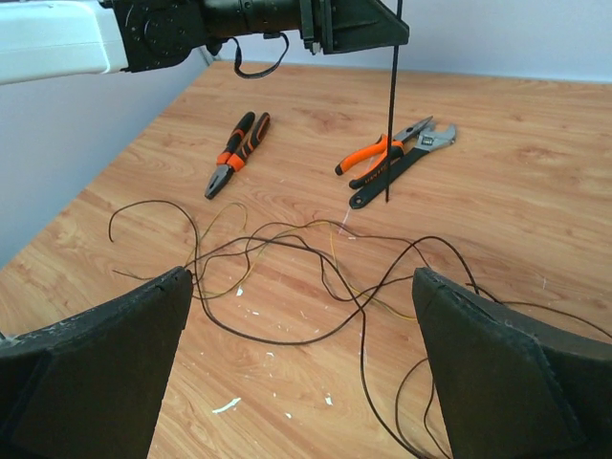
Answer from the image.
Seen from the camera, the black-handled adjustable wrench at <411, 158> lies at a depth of 20.3 inches.
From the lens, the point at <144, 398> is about 4.3 inches away.
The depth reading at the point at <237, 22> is 13.9 inches.
